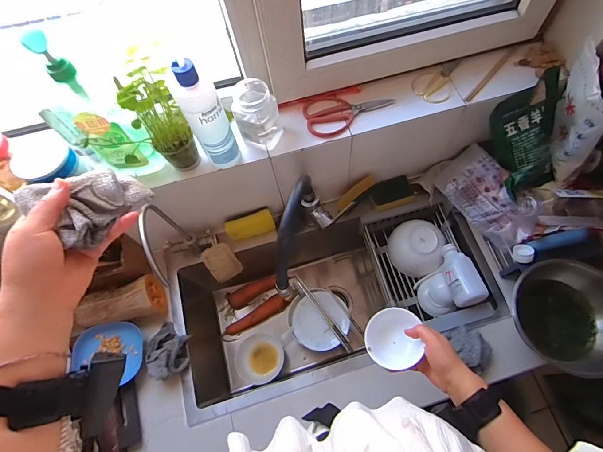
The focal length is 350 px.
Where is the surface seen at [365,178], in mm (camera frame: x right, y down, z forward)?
(159, -117, 843)

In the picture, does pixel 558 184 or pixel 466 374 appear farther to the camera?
pixel 558 184

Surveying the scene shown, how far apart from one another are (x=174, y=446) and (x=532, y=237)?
85.7 centimetres

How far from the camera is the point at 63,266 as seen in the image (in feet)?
1.118

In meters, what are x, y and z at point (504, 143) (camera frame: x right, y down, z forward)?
(0.429, -0.173, 0.701)

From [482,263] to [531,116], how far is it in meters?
0.347

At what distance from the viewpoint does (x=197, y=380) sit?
3.196ft

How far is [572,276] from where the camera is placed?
69.6 cm

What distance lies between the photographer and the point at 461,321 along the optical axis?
2.581 ft

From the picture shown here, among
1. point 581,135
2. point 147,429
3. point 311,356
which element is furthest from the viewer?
point 311,356

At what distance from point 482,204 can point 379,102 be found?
0.341 metres

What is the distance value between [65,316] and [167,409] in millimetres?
525

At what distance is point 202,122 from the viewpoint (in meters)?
0.568

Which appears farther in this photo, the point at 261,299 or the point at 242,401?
the point at 261,299

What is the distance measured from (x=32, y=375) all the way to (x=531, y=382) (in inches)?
59.85

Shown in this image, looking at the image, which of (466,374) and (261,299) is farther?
(261,299)

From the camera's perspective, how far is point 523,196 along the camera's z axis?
753 millimetres

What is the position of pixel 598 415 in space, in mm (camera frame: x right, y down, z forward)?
(950, 607, 1036)

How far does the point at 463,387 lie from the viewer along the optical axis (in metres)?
0.470

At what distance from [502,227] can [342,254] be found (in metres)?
0.507

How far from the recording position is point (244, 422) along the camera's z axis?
747 millimetres

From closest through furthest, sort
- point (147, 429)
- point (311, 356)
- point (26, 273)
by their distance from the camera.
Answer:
point (26, 273) < point (147, 429) < point (311, 356)

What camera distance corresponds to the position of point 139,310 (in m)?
0.788
